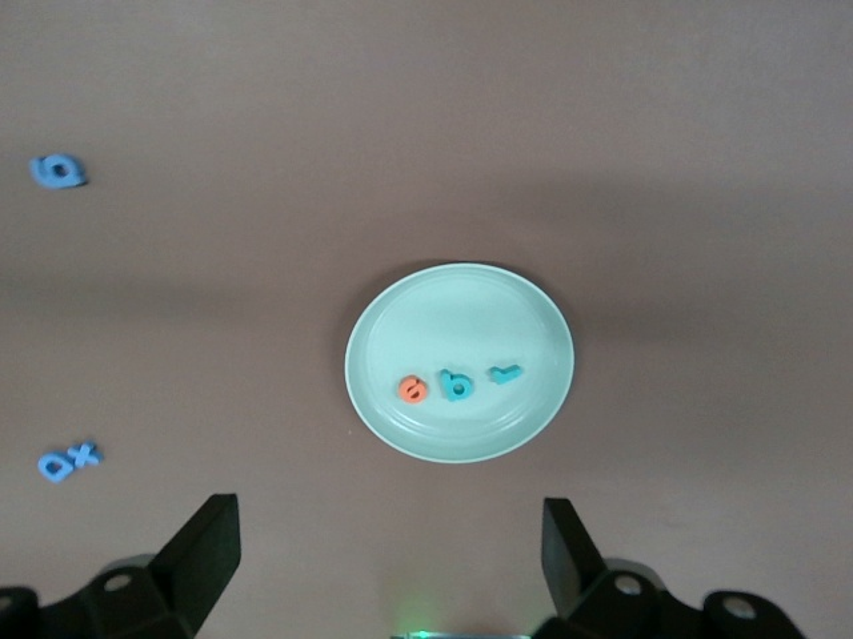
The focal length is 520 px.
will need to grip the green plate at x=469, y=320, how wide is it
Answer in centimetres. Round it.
Around 20cm.
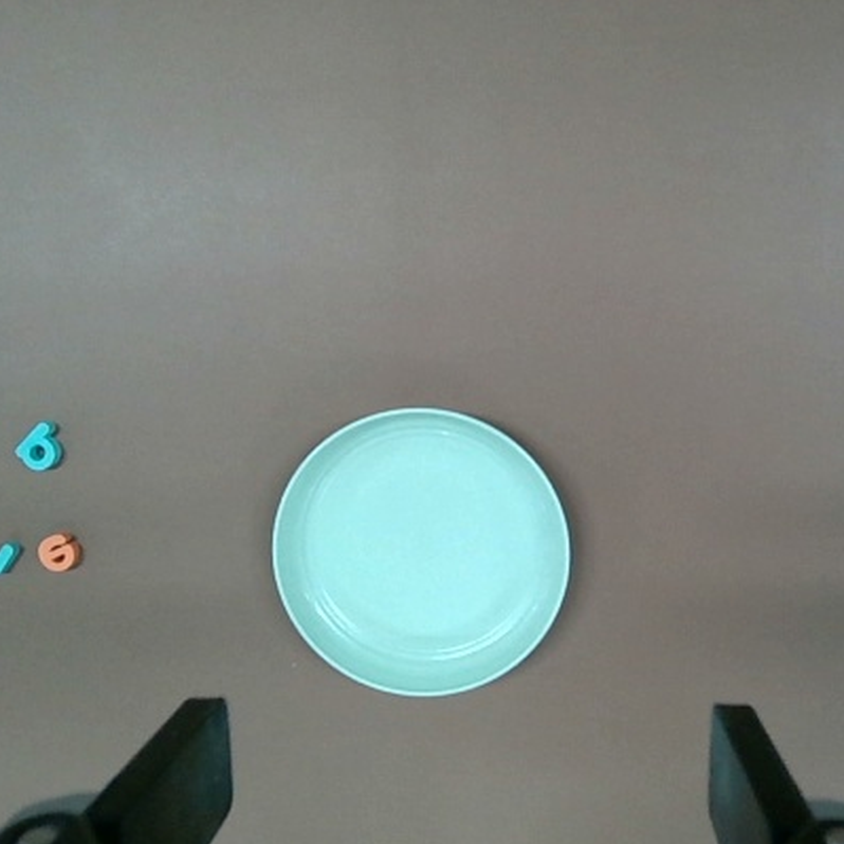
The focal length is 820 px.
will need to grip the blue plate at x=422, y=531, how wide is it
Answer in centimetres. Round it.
Around 20cm.
